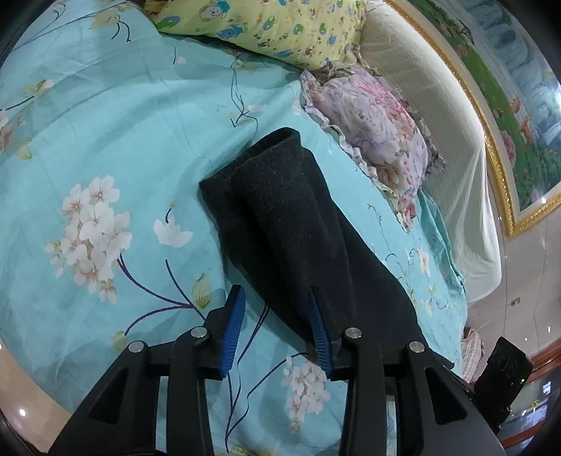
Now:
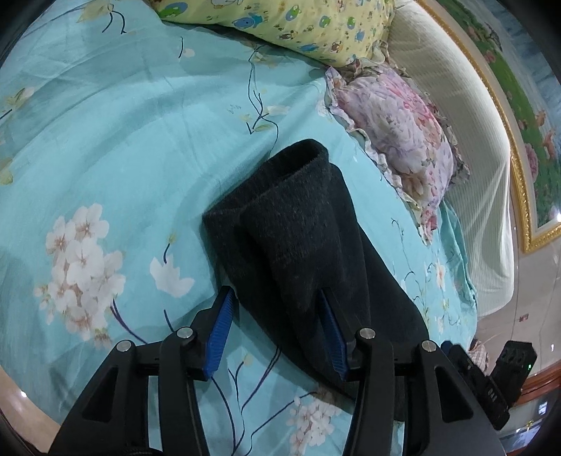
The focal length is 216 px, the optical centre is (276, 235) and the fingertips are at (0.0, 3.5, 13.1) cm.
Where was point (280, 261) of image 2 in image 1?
[265, 208]
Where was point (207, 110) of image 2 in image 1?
[197, 108]
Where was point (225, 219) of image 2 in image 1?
[218, 182]
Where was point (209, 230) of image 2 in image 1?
[205, 192]
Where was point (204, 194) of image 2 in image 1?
[199, 170]
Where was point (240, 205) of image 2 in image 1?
[228, 178]
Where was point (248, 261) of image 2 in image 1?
[236, 215]
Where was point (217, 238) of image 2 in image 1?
[211, 198]
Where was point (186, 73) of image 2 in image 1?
[179, 77]
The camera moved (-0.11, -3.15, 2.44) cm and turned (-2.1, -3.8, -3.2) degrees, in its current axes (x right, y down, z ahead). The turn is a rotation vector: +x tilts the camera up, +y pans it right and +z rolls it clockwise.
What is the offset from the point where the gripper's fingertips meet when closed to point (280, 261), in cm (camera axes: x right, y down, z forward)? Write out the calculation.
Match in image 1: (265, 208)
Lens distortion: small
Without the rotation = (265, 208) rotated by (2.1, 3.8, 3.2) degrees = (281, 200)
Disparity in y = 200 - 261 = -61 px
Pixels from centre = 200 - 235 = -35 px
Depth = (focal length * move down - pixels from centre * move ahead) / disparity = (216 * (-3.15) - (-35) * 2.44) / (-61) = (-680.4 - (-85.4)) / (-61) = -595 / (-61) = 9.8 cm
Right of the camera = (x - centre x) * depth / focal length = (280 - 276) * 9.8 / 216 = 0.2 cm
Down from the camera = (y - centre y) * depth / focal length = (261 - 235) * 9.8 / 216 = 1.2 cm
From the fingertips = (right, down, depth) - fingertips = (0.2, 1.2, 9.8) - (0.0, 3.5, 13.1) = (0.2, -2.3, -3.3) cm
Between the fingers? no
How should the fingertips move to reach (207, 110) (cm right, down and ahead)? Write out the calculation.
Match in image 1: (197, 108)
Lens distortion: too large to triangulate
Estimated depth ≈ 15.4 cm
Right of the camera ≈ -5.8 cm
Down from the camera ≈ -10.6 cm
From the fingertips = (right, down, depth) - fingertips = (-5.8, -10.6, 15.4) - (0.0, 3.5, 13.1) = (-5.8, -14.1, 2.3) cm
Between the fingers? no
